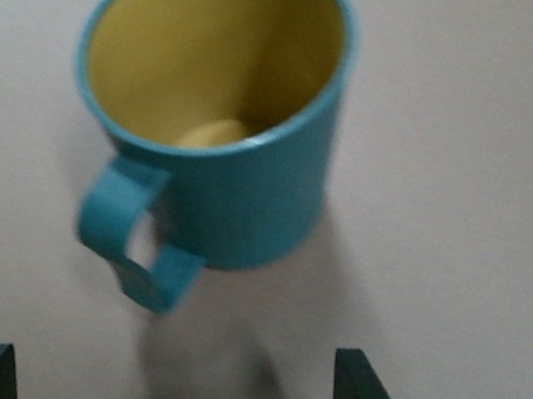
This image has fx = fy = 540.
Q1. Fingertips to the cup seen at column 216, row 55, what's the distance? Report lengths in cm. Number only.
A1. 12.4

